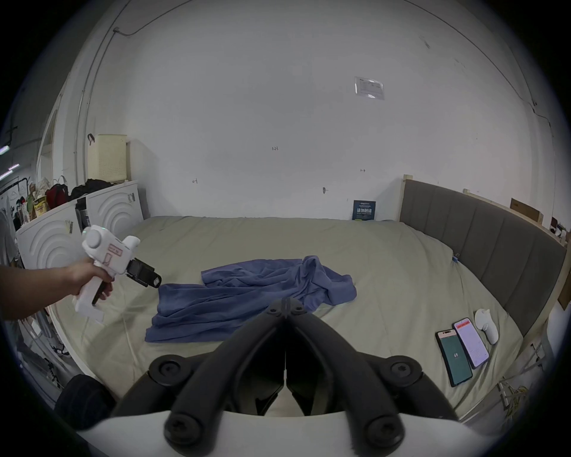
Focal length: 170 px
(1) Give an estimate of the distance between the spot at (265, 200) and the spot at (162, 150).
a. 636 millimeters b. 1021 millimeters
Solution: b
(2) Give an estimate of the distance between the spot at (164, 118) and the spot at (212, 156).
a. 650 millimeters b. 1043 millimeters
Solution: a
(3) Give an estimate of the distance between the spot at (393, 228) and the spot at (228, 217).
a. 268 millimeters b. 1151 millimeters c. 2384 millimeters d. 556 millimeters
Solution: b
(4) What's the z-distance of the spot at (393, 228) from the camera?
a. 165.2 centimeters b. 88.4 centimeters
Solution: b
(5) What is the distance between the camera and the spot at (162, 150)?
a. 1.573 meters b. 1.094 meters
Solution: b
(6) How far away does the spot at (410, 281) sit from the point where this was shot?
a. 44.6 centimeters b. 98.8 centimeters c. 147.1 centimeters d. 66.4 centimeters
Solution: a
